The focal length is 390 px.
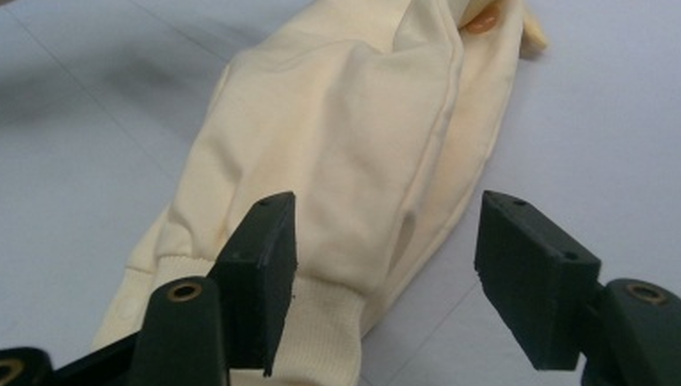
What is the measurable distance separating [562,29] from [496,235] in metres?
0.29

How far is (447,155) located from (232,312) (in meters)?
0.16

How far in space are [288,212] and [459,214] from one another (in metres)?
0.12

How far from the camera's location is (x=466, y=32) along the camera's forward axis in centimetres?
26.6

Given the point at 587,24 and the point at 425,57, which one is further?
the point at 587,24

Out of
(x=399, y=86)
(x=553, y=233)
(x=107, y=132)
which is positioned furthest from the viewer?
(x=107, y=132)

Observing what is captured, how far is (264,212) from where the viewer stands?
0.289 ft

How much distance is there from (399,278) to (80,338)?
141mm

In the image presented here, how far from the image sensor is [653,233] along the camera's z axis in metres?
0.17

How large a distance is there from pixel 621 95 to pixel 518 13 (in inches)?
3.37

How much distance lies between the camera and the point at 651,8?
0.987ft

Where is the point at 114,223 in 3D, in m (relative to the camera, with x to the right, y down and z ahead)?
(-0.122, 0.016, 0.211)

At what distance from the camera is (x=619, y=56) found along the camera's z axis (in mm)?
266

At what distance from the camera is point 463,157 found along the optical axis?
200 millimetres

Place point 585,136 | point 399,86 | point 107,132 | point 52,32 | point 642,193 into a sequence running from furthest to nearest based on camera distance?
1. point 52,32
2. point 107,132
3. point 585,136
4. point 642,193
5. point 399,86

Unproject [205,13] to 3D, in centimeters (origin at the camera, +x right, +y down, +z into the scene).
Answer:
(-12.7, -16.9, 36.8)

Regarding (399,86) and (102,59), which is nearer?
(399,86)

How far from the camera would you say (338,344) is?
0.11 metres

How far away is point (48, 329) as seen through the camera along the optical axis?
6.85 inches

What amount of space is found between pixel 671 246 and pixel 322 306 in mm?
165

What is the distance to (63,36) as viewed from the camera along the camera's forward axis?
36.1cm

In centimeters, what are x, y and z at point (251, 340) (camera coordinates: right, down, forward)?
(-1.6, 2.7, 7.2)

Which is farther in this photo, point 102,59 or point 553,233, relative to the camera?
point 102,59
